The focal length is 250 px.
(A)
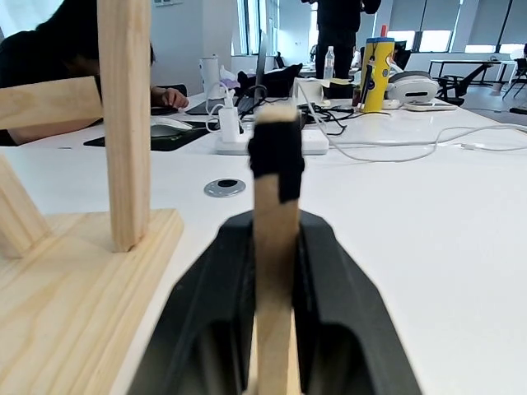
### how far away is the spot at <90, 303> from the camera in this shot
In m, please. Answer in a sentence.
I'd say 0.155m.

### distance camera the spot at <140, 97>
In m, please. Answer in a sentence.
It's 0.167m away.

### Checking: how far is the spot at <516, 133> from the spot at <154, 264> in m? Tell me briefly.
0.727m or so.

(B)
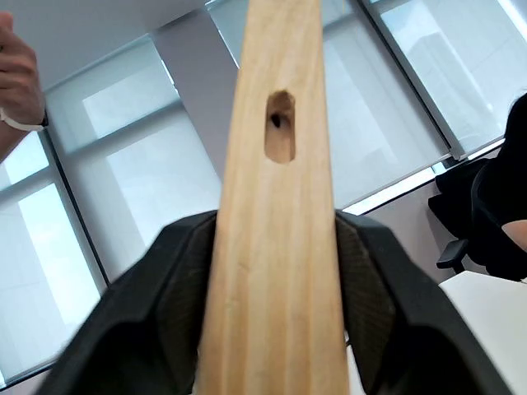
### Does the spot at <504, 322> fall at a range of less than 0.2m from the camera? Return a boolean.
false

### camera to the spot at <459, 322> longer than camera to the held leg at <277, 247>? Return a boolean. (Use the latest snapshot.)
false

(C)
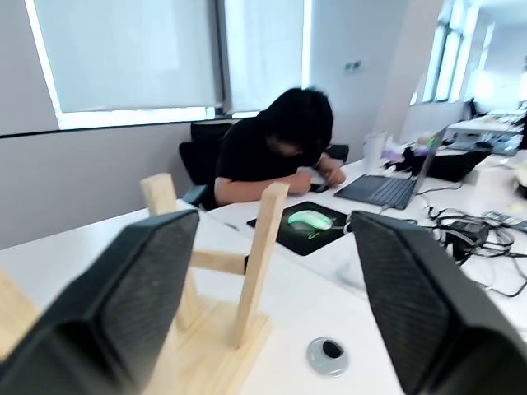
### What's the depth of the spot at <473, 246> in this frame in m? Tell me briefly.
0.539m or so.

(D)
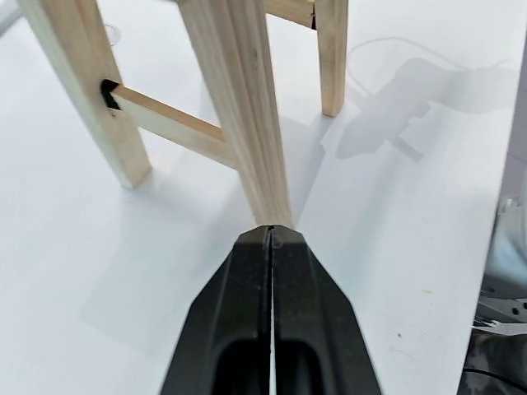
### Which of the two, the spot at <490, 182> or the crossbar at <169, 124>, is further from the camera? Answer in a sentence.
That would be the spot at <490, 182>.

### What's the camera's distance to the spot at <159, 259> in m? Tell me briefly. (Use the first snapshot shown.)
Estimated at 0.200m.

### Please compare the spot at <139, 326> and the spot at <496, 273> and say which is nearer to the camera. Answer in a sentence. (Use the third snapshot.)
The spot at <139, 326> is closer to the camera.

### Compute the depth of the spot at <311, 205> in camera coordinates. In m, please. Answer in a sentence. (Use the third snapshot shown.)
It's about 0.850m away.

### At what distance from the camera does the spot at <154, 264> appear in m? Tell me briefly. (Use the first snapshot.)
Maybe 0.192m.

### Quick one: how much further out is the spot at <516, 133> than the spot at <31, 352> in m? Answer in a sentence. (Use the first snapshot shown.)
My estimate is 0.395m.

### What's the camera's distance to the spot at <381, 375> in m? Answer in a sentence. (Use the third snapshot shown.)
It's 0.315m away.

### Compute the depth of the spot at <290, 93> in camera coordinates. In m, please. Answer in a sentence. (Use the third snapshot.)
The camera is 0.887m from the spot at <290, 93>.

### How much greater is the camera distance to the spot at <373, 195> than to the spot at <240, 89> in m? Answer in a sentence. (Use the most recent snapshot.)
My estimate is 0.167m.

